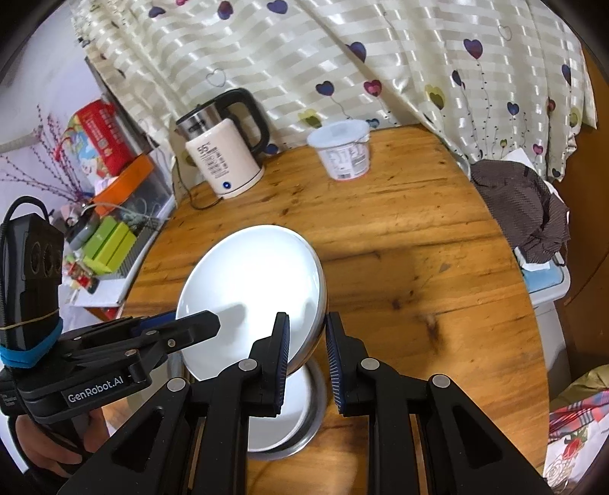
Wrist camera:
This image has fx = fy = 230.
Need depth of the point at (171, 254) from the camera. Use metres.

0.495 metres

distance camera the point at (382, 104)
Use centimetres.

50.3 centimetres

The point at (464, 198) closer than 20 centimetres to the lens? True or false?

false

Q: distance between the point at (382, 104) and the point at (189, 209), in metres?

0.620 metres

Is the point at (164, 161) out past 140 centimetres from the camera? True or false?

false

